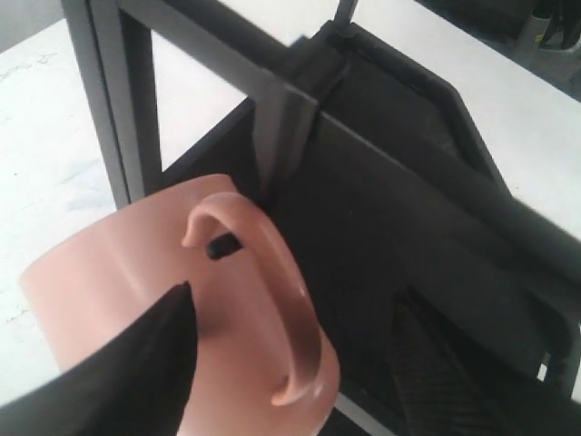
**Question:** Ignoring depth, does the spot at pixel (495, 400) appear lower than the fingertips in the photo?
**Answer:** Yes.

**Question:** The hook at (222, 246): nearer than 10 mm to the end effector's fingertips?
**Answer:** No.

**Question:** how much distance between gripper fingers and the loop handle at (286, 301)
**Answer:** 0.9 cm.

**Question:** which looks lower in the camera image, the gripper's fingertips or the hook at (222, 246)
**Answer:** The gripper's fingertips.

